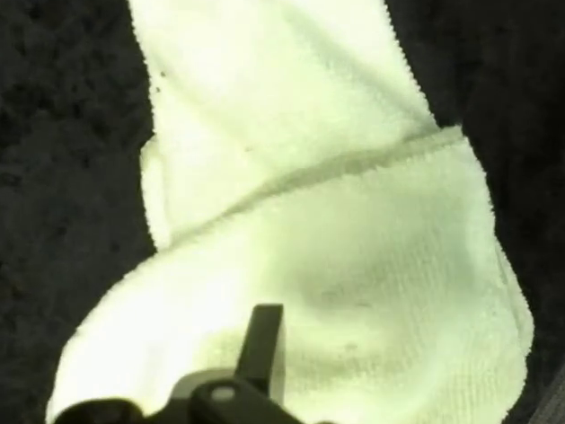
Depth estimate for pixel <294, 158>, please. No need to be exact. Don't use digits.
Eighteen centimetres
Of pixel <6, 394> and pixel <183, 89>, which lies nearer to the camera?
Pixel <183, 89>
What depth would a depth sensor at the camera report for pixel <401, 259>? No need to be exact. Don't use digits.
Eighteen centimetres
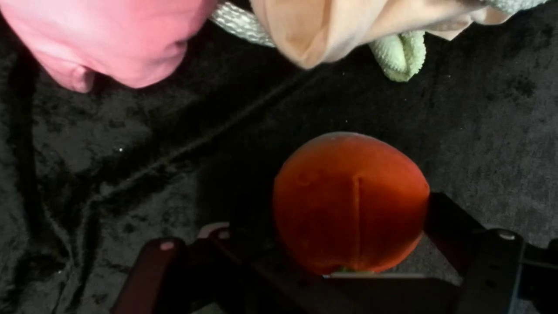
Depth estimate for pixel <506, 125>, please. No need to be exact. Don't use digits.
Twenty-two centimetres
What depth would a depth sensor at the camera report for pixel <479, 89>? No need to be exact. Don't use digits.
Twenty-one centimetres
